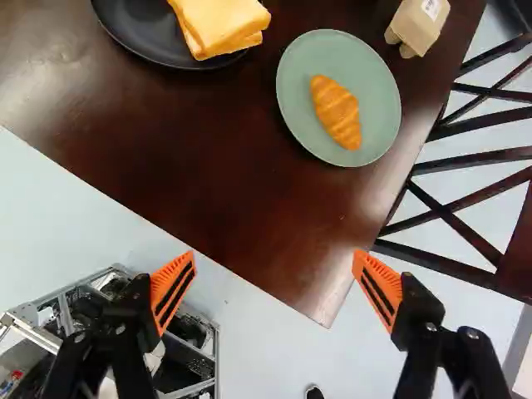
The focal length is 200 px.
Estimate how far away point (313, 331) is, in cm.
111.7
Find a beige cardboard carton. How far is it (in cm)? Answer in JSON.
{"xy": [418, 21], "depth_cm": 35.7}
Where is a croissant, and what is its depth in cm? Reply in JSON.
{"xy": [335, 104], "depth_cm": 32.3}
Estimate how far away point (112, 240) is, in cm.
86.0
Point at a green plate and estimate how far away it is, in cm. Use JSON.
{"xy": [331, 53], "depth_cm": 36.1}
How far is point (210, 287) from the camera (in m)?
0.977
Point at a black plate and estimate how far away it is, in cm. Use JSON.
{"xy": [145, 25], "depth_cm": 28.5}
